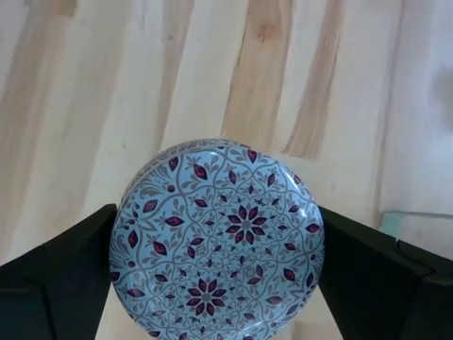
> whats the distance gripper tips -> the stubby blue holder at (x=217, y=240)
2.6 cm.
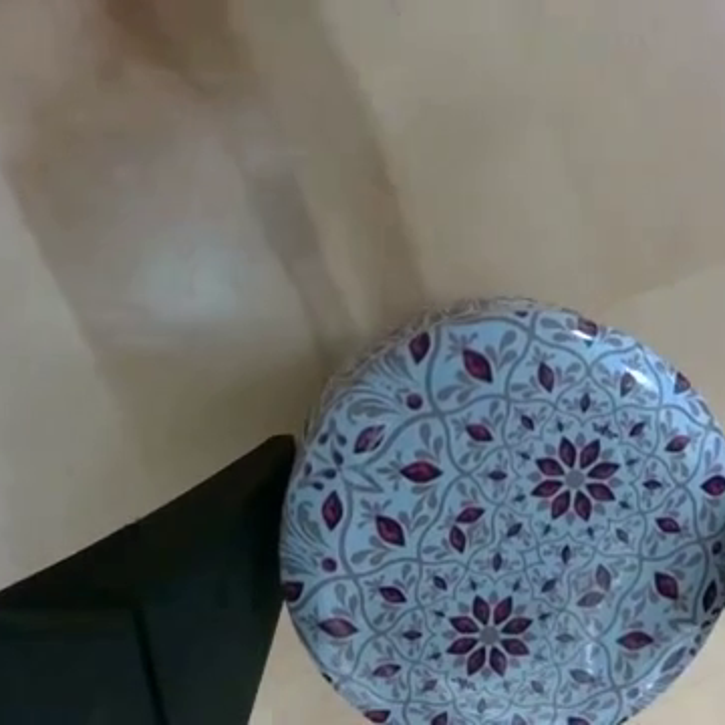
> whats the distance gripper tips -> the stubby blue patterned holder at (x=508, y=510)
2.6 cm.
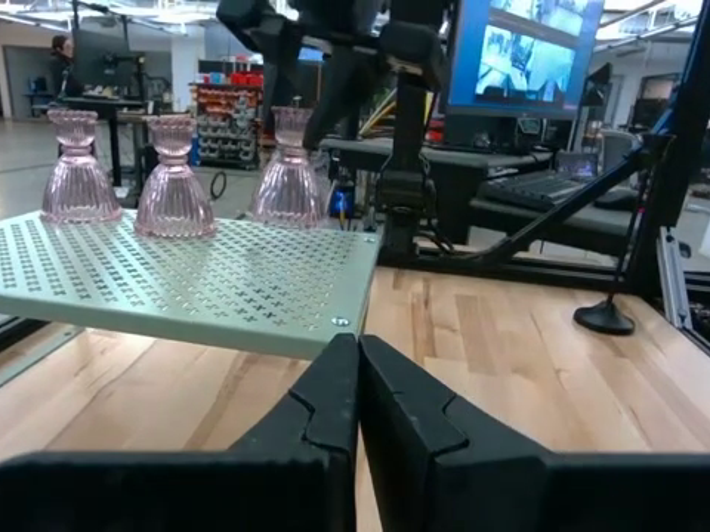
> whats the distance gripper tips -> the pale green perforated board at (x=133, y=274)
21.9 cm.
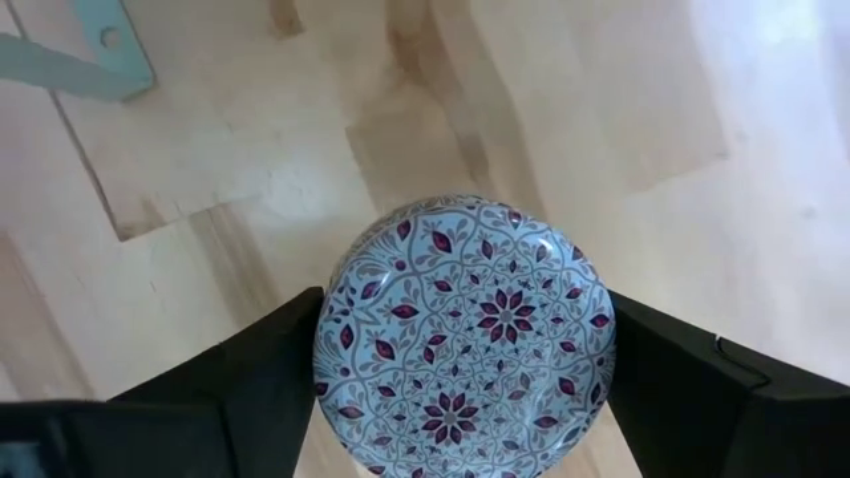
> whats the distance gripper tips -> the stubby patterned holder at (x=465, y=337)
2.5 cm.
